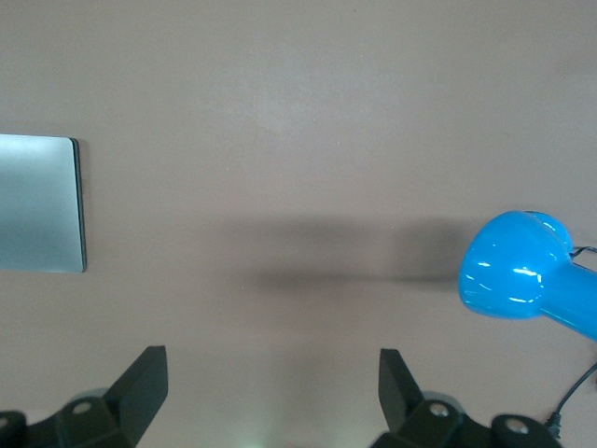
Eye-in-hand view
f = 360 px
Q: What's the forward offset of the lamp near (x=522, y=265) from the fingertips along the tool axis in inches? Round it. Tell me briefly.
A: 6 inches forward.
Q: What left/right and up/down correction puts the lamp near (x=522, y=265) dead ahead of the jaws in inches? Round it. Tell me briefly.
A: Move 8 inches to the right and 0 inches up.
